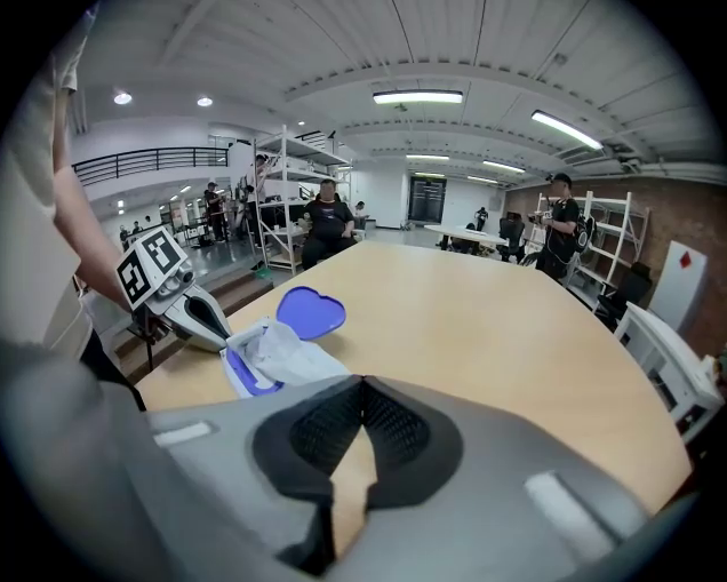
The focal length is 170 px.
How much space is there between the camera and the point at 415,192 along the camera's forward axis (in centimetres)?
567.8

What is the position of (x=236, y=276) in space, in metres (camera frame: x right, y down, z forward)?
(-1.684, -0.198, 1.983)

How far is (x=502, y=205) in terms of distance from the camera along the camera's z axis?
5047mm

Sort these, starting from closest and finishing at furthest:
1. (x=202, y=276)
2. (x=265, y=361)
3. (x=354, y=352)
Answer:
(x=265, y=361) → (x=354, y=352) → (x=202, y=276)

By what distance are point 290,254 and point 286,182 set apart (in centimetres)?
98.8

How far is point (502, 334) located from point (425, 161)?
22.739 feet

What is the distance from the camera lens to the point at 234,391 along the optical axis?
172 millimetres

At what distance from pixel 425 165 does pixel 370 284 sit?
272.81 inches

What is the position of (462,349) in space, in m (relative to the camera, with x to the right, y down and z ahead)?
(0.162, 0.096, 0.254)

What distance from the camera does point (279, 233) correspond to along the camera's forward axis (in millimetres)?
2306

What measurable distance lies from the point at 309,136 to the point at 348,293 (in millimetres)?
8256

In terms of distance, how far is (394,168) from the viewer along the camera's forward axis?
5.17 m

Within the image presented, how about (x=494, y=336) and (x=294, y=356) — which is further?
(x=494, y=336)

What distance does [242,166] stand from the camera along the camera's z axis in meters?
5.36

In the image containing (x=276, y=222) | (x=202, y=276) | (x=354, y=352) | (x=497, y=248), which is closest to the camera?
(x=354, y=352)

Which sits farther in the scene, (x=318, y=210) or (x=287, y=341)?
(x=318, y=210)

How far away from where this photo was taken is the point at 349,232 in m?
2.14

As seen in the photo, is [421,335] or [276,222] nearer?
[421,335]

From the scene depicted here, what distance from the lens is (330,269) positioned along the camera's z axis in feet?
1.85

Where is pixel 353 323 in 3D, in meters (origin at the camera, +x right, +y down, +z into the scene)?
(-0.018, 0.059, 0.316)

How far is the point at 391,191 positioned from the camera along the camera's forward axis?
216.11 inches

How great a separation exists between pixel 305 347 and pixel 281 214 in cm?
554.9

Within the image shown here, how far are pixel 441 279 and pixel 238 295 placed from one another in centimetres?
209.1
